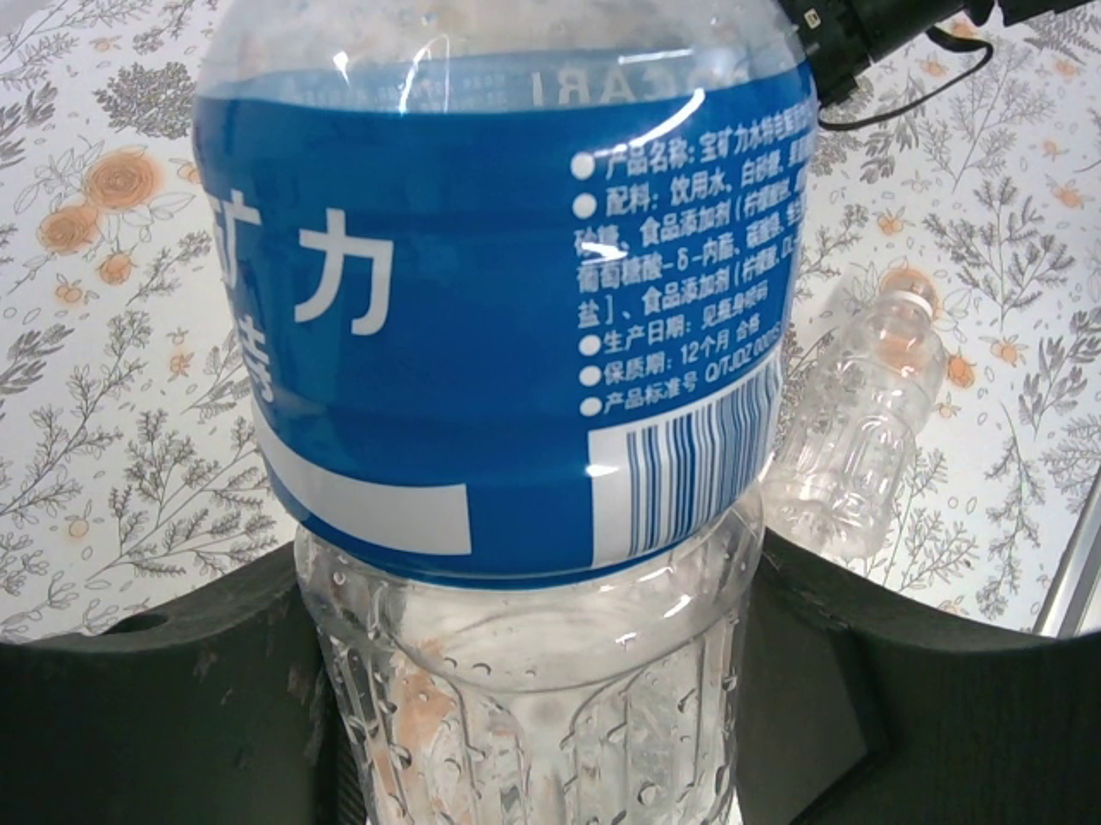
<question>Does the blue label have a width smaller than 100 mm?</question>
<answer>Yes.</answer>
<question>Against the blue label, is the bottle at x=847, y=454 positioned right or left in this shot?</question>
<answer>right</answer>
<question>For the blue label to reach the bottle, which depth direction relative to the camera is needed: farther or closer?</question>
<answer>farther</answer>
